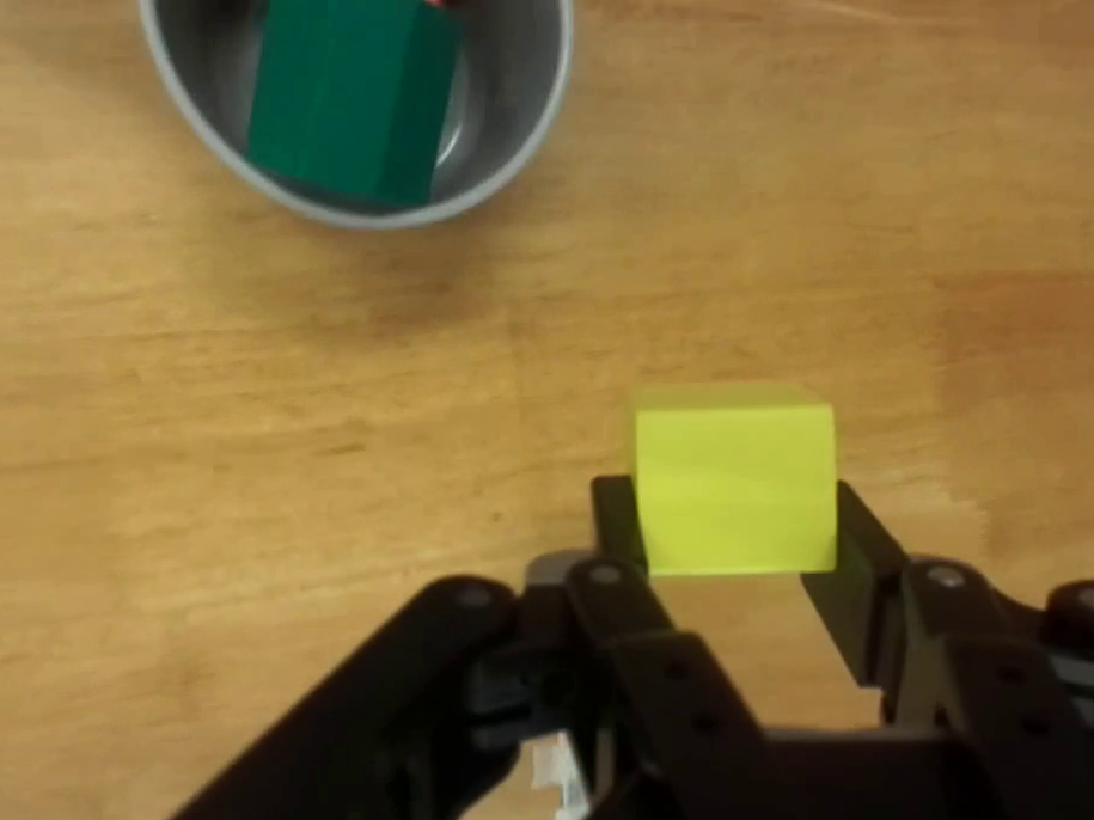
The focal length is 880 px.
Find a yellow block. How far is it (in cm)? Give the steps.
Pixel: (734, 473)
Edge pixels: (635, 480), (836, 476)
Span in pixels = sqrt((836 - 635)**2 + (480 - 476)**2) = 201 px
Actual span ~ 3.6 cm
Depth = focal length * actual span / span in pixels = 880 * 3.6 / 201 = 15.8 cm
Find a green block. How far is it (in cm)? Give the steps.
Pixel: (358, 55)
Edge pixels: (257, 79), (445, 108)
Span in pixels = sqrt((445 - 257)**2 + (108 - 79)**2) = 190 px
Actual span ~ 3.7 cm
Depth = focal length * actual span / span in pixels = 880 * 3.7 / 190 = 17.1 cm
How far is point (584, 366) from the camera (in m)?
0.261
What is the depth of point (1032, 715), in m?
0.090
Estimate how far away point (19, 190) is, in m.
0.215
